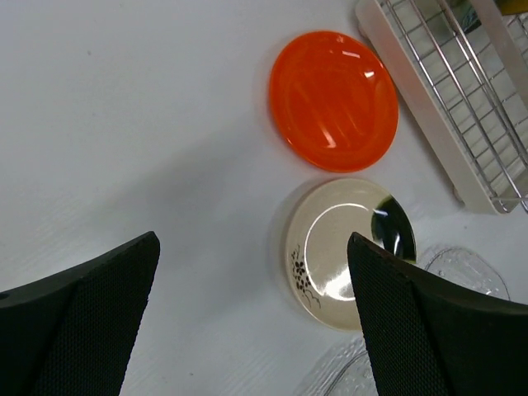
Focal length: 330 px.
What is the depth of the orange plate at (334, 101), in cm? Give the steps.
Physical size ≈ 14.8 cm
Edge pixels: (334, 32), (334, 171)
Apparent size = 171 - 32 = 139 px
Depth = focal length · physical size / apparent size = 330 · 14.8 / 139 = 35.1 cm
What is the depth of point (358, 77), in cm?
35.2
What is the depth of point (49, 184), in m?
0.255
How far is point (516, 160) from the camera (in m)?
0.401
